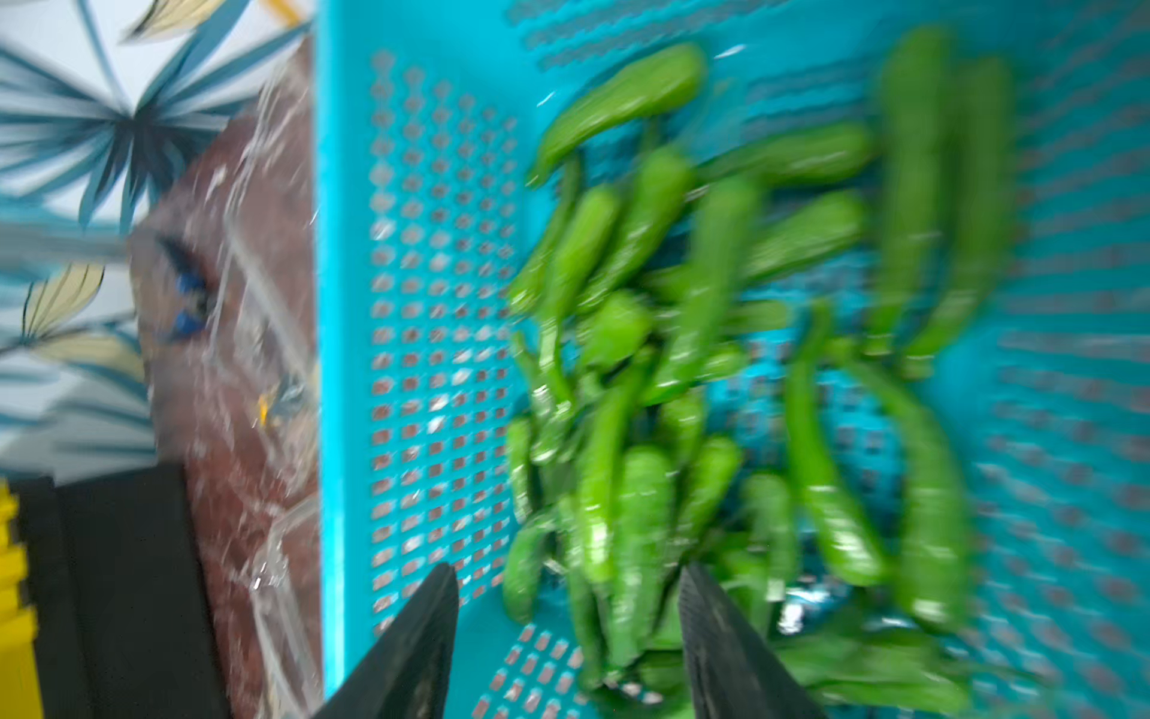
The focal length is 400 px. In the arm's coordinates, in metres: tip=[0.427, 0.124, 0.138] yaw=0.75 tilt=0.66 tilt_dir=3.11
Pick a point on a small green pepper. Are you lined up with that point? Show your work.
Small green pepper: pixel (524, 290)
Going straight down, the gripper lands at: (663, 482)
Gap right in the image ≈ -0.084 m
Gap up in the image ≈ 0.081 m
Image right, in the arm's axes = (cos(yaw), sin(yaw)) = (cos(0.75), sin(0.75)) = (0.732, 0.682)
Image up, in the arm's axes = (-sin(yaw), cos(yaw)) = (-0.682, 0.732)
Move = gap right * image right + gap up * image up = -0.084 * (0.732, 0.682) + 0.081 * (-0.682, 0.732) = (-0.117, 0.002) m
Target = tip + move = (0.427, 0.124) + (-0.117, 0.002) = (0.310, 0.126) m
Length of the move = sqrt((-0.117)^2 + 0.002^2) = 0.117 m
Lined up (within 0.02 m)? 0.117 >= 0.02, so no
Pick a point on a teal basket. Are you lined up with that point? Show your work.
Teal basket: pixel (449, 81)
Going straight down, the gripper lands at: (663, 482)
Gap right in the image ≈ -0.106 m
Gap up in the image ≈ 0.175 m
Image right, in the arm's axes = (cos(yaw), sin(yaw)) = (cos(0.75), sin(0.75)) = (0.732, 0.682)
Image up, in the arm's axes = (-sin(yaw), cos(yaw)) = (-0.682, 0.732)
Move = gap right * image right + gap up * image up = -0.106 * (0.732, 0.682) + 0.175 * (-0.682, 0.732) = (-0.197, 0.056) m
Target = tip + move = (0.427, 0.124) + (-0.197, 0.056) = (0.230, 0.180) m
Length of the move = sqrt((-0.197)^2 + 0.056^2) = 0.205 m
Lined up (within 0.02 m)? 0.205 >= 0.02, so no
